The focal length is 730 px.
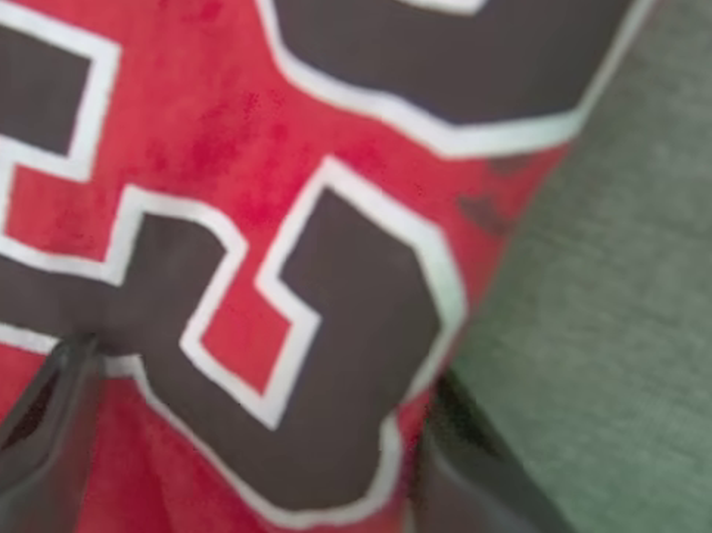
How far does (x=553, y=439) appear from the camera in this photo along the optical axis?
8.8 cm

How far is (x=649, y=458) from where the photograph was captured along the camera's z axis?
3.41 inches

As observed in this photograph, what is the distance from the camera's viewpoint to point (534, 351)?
0.086m

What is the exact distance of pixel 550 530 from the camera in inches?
2.98

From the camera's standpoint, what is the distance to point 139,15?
0.281 ft

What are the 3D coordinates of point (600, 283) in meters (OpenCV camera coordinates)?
(0.026, 0.002, 0.084)

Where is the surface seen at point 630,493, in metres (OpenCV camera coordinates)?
(0.031, 0.026, 0.088)

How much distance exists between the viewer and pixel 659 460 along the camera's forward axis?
0.284 feet

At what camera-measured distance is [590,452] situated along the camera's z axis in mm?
88

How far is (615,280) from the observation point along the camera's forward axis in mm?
84

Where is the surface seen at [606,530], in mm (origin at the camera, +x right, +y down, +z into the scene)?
(29, 31, 89)

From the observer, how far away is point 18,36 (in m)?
0.087
